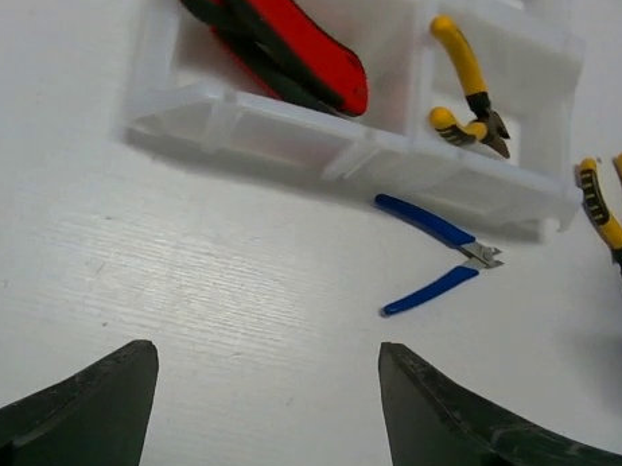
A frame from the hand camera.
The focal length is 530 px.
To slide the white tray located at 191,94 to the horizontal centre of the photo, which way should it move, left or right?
right

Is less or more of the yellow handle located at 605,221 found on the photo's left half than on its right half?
less

